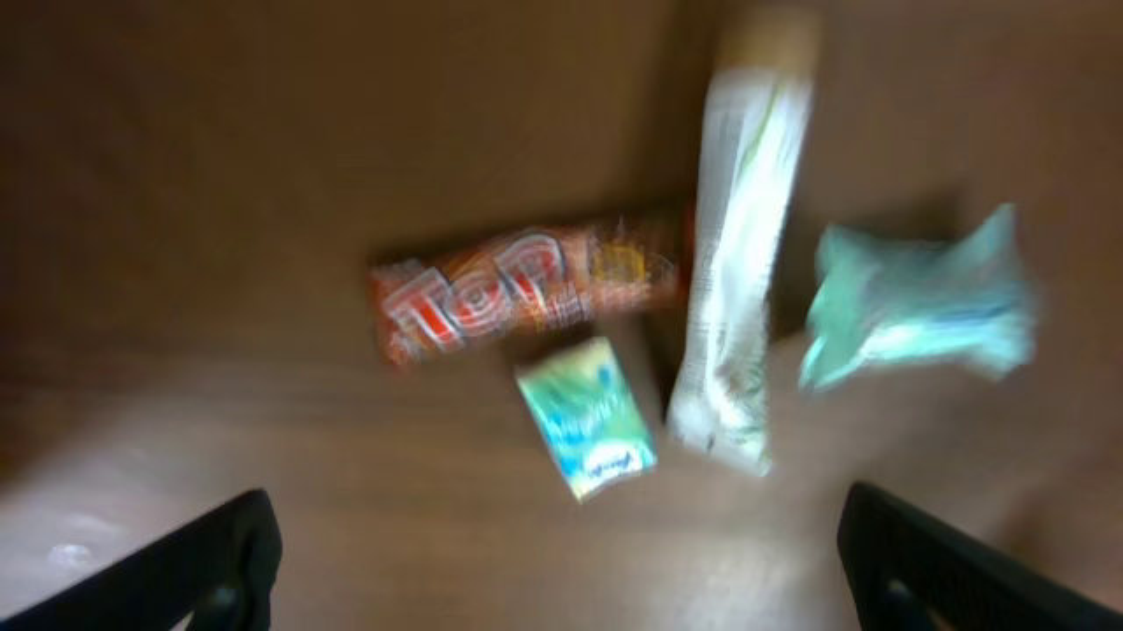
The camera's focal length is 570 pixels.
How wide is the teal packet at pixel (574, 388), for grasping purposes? 5.1 cm
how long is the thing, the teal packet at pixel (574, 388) 7.6 cm
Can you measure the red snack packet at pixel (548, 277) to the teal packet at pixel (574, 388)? 5.9 cm
